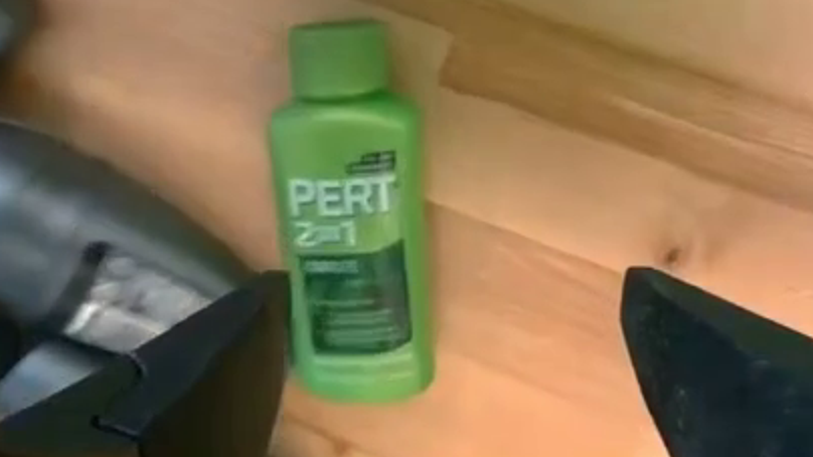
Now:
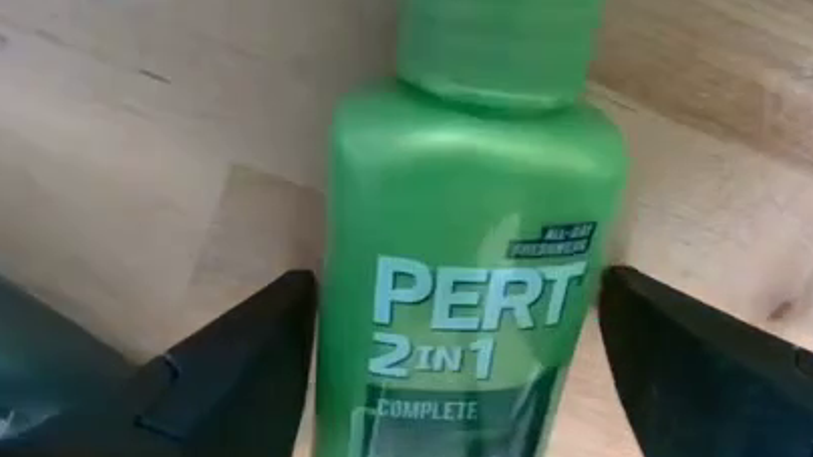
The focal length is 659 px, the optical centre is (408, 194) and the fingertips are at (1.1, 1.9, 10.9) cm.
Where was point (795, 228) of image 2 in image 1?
[667, 199]
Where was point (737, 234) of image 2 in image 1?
[623, 201]
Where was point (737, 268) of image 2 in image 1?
[626, 223]
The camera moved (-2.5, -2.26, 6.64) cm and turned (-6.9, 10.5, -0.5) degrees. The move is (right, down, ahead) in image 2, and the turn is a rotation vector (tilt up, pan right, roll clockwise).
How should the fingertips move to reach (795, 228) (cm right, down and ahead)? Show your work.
Same point in image 1: (667, 199)
Lens distortion: small
With the camera's turn undone = (667, 199) rotated by (6.9, -10.5, 0.5) degrees = (537, 123)
Disparity in x = 537 - 795 = -258 px
Pixels from centre = 537 - 408 = 129 px
Depth = (focal length * move right - pixels from centre * move ahead) / disparity = (659 * (-2.5) - 129 * 6.64) / (-258) = (-1647.5 - 856.56) / (-258) = -2504.06 / (-258) = 9.7 cm
Right of the camera = (x - centre x) * depth / focal length = (795 - 408) * 9.7 / 659 = 5.7 cm
Down from the camera = (y - centre y) * depth / focal length = (228 - 194) * 9.7 / 659 = 0.5 cm
From the fingertips = (right, down, depth) - fingertips = (5.7, 0.5, 9.7) - (1.1, 1.9, 10.9) = (4.6, -1.4, -1.2) cm
Between the fingers? maybe
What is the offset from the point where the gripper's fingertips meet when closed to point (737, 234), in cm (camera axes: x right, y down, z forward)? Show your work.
Same point in image 1: (623, 201)
Lens distortion: small
With the camera's turn undone = (623, 201) rotated by (6.9, -10.5, 0.5) degrees = (497, 124)
Disparity in x = 497 - 737 = -240 px
Pixels from centre = 497 - 408 = 89 px
Depth = (focal length * move right - pixels from centre * move ahead) / disparity = (659 * (-2.5) - 89 * 6.64) / (-240) = (-1647.5 - 590.96) / (-240) = -2238.46 / (-240) = 9.3 cm
Right of the camera = (x - centre x) * depth / focal length = (737 - 408) * 9.3 / 659 = 4.6 cm
Down from the camera = (y - centre y) * depth / focal length = (234 - 194) * 9.3 / 659 = 0.6 cm
From the fingertips = (right, down, depth) - fingertips = (4.6, 0.6, 9.3) - (1.1, 1.9, 10.9) = (3.5, -1.3, -1.6) cm
Between the fingers? maybe
